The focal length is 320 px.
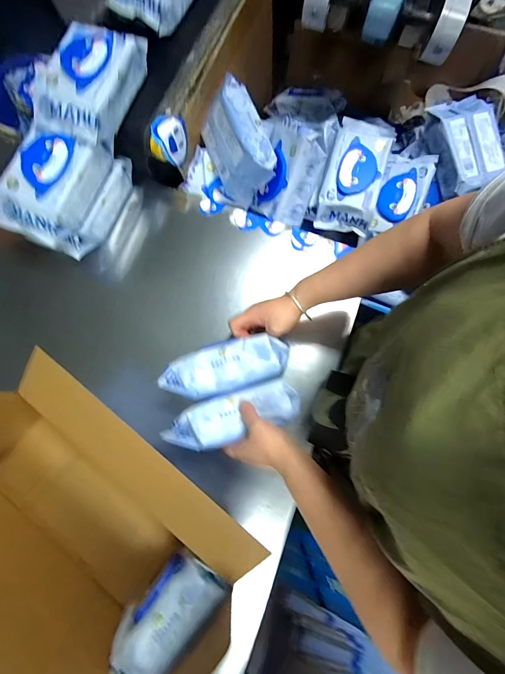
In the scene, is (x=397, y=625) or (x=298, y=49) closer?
(x=397, y=625)

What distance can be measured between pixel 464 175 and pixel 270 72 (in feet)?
2.831

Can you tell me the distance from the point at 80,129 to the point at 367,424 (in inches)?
24.34

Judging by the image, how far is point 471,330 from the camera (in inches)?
7.48

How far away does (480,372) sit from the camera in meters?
0.180

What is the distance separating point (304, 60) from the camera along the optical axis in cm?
114.9

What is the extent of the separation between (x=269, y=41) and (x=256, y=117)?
2.228 feet

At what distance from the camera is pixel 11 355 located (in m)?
0.868

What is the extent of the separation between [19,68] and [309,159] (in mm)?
1600

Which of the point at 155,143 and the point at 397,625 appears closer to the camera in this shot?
the point at 397,625

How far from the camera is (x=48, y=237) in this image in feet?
1.750

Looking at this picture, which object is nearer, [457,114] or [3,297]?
[457,114]

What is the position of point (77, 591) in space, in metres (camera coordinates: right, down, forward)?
(-0.280, 0.407, 0.507)

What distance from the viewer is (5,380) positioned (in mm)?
856

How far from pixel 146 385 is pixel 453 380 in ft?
1.820

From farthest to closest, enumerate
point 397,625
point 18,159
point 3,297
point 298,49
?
point 298,49 → point 3,297 → point 18,159 → point 397,625

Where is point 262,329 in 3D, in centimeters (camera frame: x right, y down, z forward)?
(1.6, -1.1, 49.1)

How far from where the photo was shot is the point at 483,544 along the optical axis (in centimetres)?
15.7

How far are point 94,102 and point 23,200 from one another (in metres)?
0.197

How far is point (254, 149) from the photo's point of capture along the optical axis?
0.582 m

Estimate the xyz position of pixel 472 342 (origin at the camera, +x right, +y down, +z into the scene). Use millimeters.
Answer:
(129, 3, 186)

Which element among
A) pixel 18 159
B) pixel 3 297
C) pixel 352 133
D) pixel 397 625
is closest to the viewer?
pixel 397 625

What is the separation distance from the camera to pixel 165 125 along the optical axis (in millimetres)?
582
